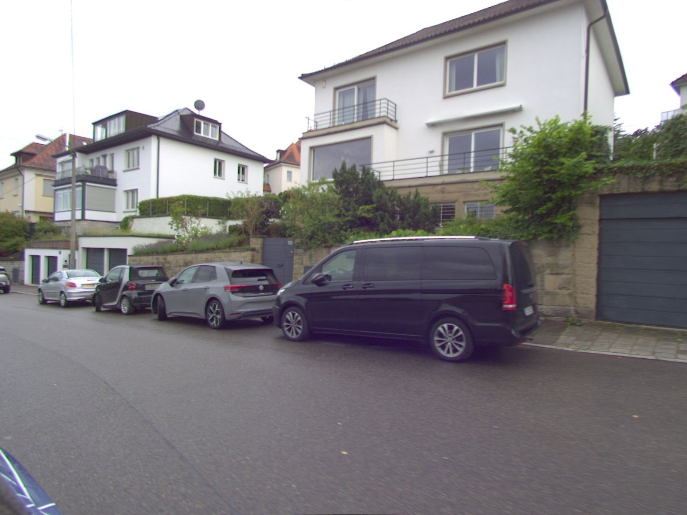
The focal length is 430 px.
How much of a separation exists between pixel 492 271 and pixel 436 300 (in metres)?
0.96

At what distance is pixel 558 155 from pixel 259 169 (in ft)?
112

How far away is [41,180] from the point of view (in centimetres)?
4826

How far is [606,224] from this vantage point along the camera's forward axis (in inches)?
363

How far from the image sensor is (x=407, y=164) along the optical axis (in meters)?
18.8

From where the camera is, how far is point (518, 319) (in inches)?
237

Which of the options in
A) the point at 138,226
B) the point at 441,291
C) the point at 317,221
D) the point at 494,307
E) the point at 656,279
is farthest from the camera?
the point at 138,226

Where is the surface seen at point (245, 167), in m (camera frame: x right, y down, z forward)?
(-8.95, -8.04, 39.43)

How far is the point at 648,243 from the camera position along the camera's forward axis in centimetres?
878

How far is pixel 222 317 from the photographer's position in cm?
983

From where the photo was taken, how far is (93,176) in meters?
34.6

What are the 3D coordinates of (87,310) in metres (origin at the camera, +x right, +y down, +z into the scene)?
(-8.86, 1.77, 15.03)

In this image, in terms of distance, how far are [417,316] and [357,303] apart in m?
1.12

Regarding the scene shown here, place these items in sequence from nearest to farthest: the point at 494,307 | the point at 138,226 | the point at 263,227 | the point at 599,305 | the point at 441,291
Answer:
the point at 494,307
the point at 441,291
the point at 599,305
the point at 263,227
the point at 138,226

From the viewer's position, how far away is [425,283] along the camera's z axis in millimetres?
6656

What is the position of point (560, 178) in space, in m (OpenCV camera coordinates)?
(4.93, -1.75, 9.61)

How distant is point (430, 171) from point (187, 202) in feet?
48.2

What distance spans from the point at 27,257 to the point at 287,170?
37389 millimetres

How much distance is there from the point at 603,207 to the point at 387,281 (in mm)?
5621

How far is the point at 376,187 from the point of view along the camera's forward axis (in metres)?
15.3

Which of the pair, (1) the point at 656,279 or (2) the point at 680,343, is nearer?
(2) the point at 680,343

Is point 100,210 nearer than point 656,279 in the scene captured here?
No
